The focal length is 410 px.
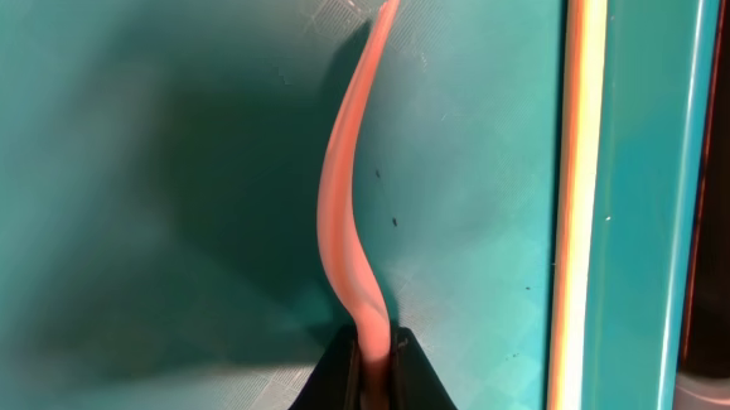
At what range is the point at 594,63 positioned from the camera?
0.274 feet

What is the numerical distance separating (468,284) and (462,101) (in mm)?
43

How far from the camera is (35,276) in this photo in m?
0.081

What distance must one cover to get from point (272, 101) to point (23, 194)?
1.94 inches

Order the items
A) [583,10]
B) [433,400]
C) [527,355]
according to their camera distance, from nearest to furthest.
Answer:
[433,400] → [583,10] → [527,355]

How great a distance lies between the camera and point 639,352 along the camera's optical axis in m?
0.099

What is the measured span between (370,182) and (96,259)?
5.7 cm

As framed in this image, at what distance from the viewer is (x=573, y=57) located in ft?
0.279

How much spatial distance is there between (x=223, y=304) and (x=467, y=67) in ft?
0.237

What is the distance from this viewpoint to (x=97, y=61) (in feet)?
0.239

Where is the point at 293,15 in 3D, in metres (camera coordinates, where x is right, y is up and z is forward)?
(-0.013, 0.035, 0.076)

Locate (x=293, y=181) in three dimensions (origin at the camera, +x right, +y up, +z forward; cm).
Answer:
(-1.5, 0.5, 8.4)

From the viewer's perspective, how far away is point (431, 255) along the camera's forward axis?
0.094 metres

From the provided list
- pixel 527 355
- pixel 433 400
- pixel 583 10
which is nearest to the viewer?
pixel 433 400

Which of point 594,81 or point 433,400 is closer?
point 433,400

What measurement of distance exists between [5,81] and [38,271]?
3.6 centimetres

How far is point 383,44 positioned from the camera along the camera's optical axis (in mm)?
80

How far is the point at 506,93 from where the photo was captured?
8.7 centimetres

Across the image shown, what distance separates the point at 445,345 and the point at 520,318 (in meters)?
0.020

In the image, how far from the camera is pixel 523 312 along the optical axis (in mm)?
103

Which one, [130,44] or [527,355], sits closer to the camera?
[130,44]

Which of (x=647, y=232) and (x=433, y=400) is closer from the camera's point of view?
(x=433, y=400)

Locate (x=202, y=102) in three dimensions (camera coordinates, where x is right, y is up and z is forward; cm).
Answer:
(-3.1, 1.9, 7.8)
